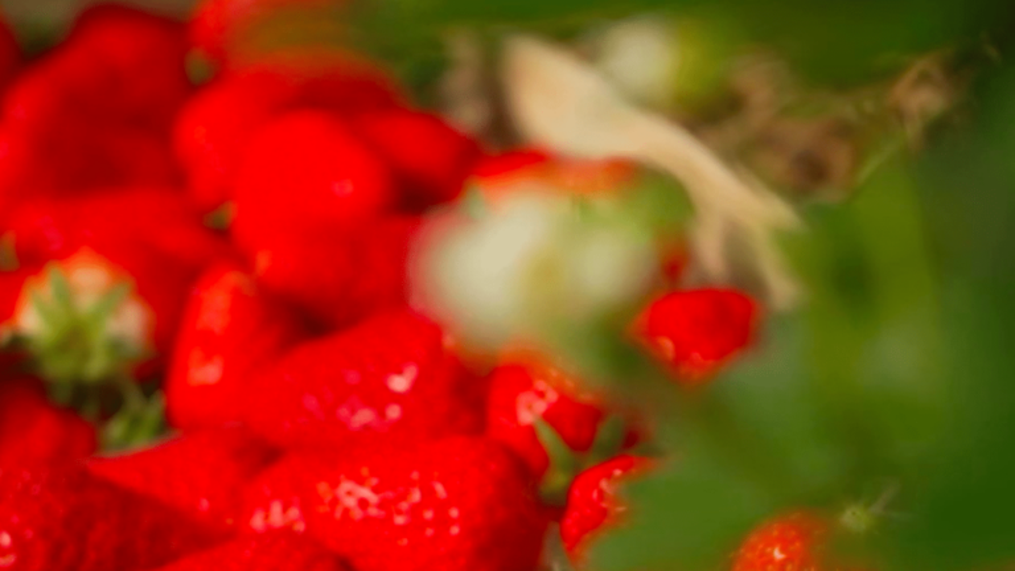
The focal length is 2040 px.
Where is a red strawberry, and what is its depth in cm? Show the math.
Location: (368, 387)
Edge pixels: (246, 401), (479, 382)
Span in the image = sqrt((479 - 246)^2 + (401 - 382)^2) = 234 px
True span ≈ 4.0 cm
Distance = focal length * true span / span in the image = 2040 * 4.0 / 234 = 34.9 cm
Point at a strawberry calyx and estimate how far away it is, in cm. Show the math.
Location: (75, 333)
Edge pixels: (28, 296), (127, 372)
Span in the image = sqrt((127 - 28)^2 + (372 - 296)^2) = 125 px
True span ≈ 2.4 cm
Distance = focal length * true span / span in the image = 2040 * 2.4 / 125 = 39.2 cm
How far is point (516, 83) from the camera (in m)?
0.493
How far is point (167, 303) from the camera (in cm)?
41.2
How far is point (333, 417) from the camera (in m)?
0.345
